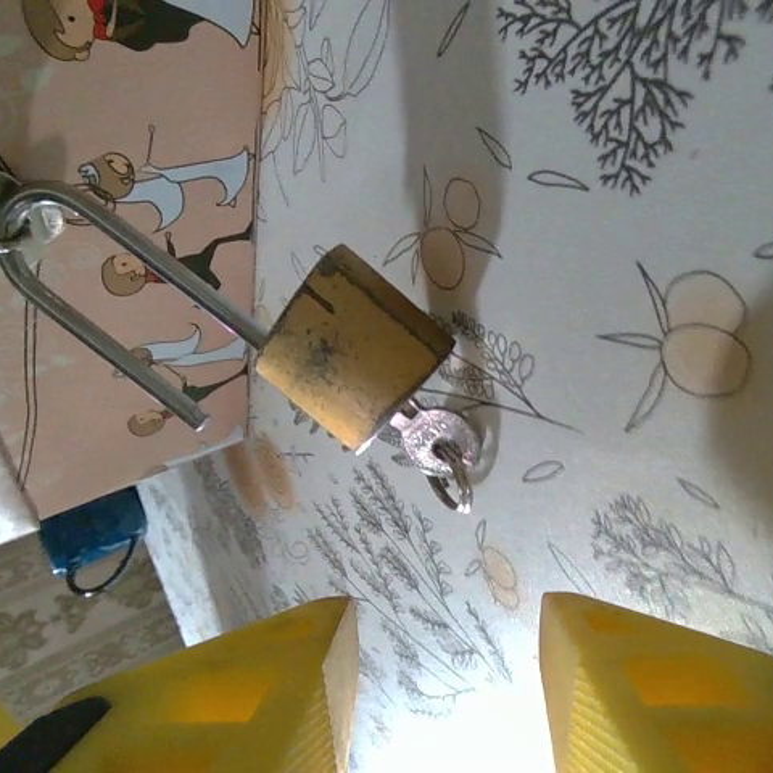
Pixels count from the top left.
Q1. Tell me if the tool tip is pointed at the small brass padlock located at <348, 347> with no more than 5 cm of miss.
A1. yes

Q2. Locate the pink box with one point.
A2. <115, 145>

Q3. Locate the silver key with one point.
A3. <442, 440>

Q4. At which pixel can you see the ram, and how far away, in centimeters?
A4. I can't tell, because I don't see any ram.

